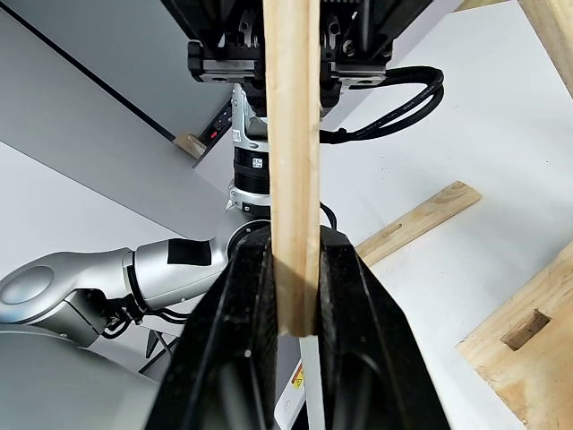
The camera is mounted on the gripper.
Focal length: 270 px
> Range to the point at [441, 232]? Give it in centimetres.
It's about 35 cm away.
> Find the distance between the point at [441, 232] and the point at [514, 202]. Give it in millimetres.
Around 80 mm, point to point.
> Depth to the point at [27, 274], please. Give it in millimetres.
Around 258 mm.
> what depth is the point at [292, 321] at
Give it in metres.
Roughly 0.08 m from the viewpoint.
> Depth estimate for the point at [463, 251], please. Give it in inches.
Depth: 12 in.
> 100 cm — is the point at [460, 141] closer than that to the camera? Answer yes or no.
yes
